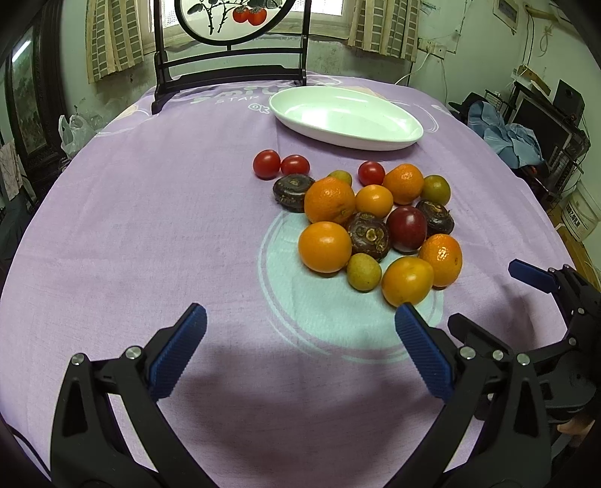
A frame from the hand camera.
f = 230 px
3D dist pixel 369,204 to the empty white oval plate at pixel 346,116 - 247mm
